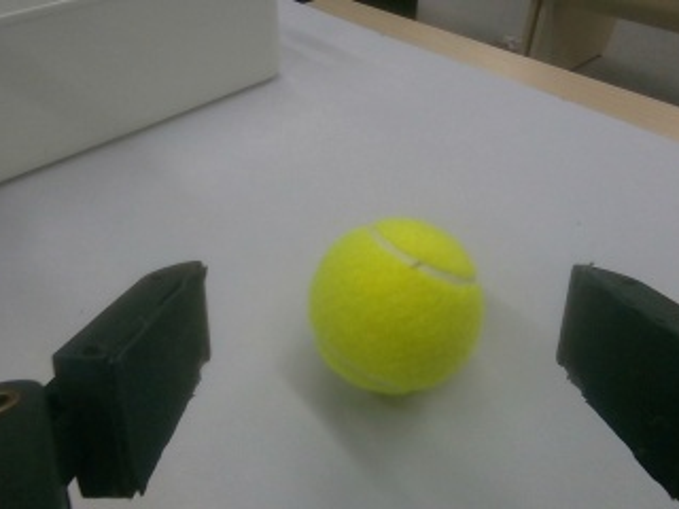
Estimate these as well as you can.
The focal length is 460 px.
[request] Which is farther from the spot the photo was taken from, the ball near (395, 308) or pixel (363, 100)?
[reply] pixel (363, 100)
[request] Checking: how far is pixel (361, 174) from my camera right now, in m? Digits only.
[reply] 0.305
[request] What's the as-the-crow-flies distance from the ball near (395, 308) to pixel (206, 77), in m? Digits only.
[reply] 0.281
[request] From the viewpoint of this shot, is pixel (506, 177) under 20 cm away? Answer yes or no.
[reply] no
